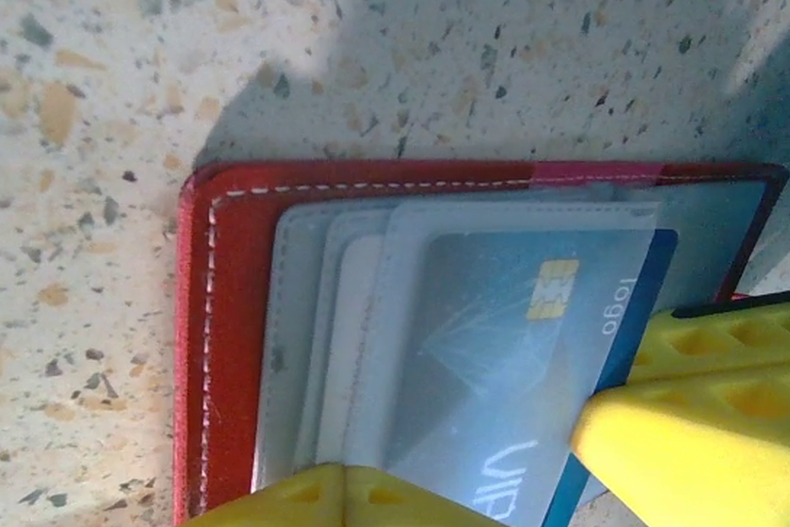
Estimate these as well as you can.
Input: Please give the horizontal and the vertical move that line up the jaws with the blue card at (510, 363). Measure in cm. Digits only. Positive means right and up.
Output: 2.9, 1.7
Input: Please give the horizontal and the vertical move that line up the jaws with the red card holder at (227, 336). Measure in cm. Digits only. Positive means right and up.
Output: -1.5, 3.4
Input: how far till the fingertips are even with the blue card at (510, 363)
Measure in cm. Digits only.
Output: 1.5
